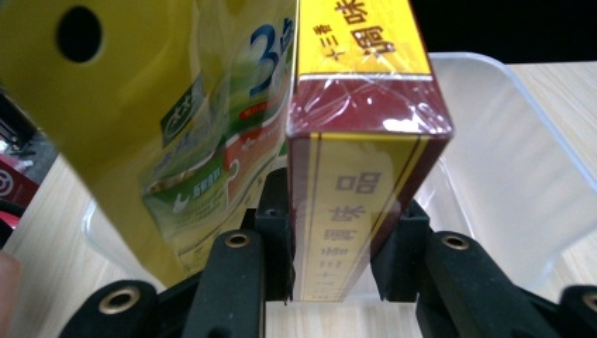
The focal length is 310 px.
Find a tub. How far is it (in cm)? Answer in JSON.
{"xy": [514, 175], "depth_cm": 19.0}
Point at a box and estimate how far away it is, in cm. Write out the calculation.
Pixel: (361, 133)
Endpoints: (289, 150), (442, 150)
Apparent size = 442 - 289 = 153 px
True size: about 2.5 cm
Distance from the camera = focal length * true size / apparent size = 310 * 2.5 / 153 = 5.1 cm
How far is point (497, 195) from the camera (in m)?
0.204
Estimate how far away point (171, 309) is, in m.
0.063
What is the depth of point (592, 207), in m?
0.143
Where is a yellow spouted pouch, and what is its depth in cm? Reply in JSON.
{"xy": [169, 90], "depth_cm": 6.1}
